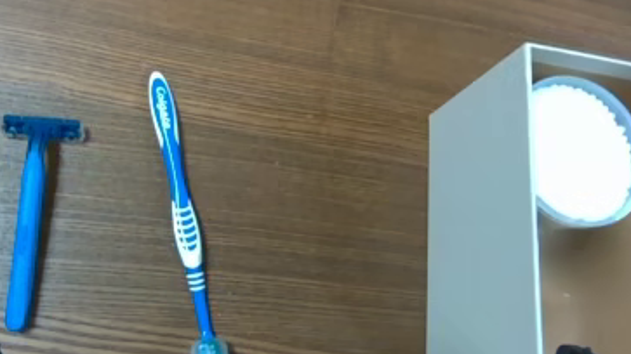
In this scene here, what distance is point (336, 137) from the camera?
351 millimetres

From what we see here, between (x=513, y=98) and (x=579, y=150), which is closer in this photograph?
(x=513, y=98)

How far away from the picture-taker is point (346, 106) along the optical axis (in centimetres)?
35.9

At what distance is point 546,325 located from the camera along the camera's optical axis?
357 mm

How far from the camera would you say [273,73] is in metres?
0.35

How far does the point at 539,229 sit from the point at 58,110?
306 mm

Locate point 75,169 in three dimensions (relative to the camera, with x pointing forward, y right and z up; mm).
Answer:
(304, -133, 4)

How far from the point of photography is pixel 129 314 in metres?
0.29

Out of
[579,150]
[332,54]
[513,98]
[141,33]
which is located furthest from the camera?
[332,54]

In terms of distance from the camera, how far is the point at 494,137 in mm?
290

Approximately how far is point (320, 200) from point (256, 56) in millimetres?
99

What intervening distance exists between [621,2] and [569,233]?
0.20 m

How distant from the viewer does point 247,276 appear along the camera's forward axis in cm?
31.6

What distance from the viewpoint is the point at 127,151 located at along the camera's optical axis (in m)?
0.31

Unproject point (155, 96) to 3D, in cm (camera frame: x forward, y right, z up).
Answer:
(31.8, -9.2, 4.6)

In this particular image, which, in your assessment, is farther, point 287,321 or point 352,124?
point 352,124

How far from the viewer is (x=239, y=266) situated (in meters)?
0.32

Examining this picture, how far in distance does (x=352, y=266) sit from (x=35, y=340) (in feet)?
0.58

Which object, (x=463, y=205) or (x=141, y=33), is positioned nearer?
(x=463, y=205)

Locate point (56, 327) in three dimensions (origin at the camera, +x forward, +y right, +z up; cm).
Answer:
(28.2, -13.4, -7.8)

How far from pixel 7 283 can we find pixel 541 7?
397mm

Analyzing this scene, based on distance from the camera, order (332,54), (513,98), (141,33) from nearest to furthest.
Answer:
(513,98)
(141,33)
(332,54)

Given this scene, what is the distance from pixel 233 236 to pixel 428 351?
131 mm
